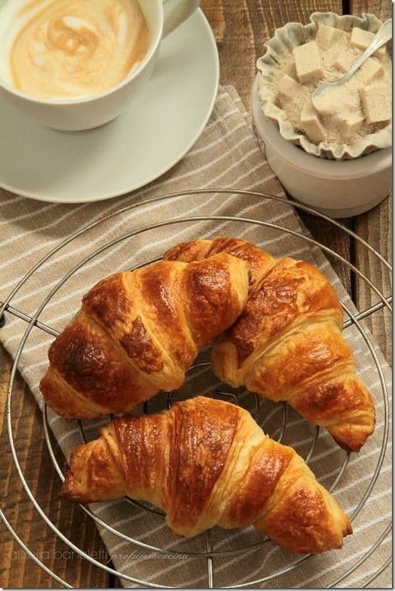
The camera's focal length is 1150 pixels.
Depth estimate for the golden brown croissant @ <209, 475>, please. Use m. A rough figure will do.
I'd estimate 0.50 m.
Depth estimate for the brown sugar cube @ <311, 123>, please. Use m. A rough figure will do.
I'd estimate 0.55 m.
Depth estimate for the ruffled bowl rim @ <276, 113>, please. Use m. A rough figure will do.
I'd estimate 0.56 m.
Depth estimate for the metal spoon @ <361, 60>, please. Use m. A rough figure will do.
I'd estimate 0.55 m.
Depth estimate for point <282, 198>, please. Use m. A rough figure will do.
I'd estimate 0.58 m.
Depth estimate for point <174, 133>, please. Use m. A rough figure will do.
I'd estimate 0.59 m.
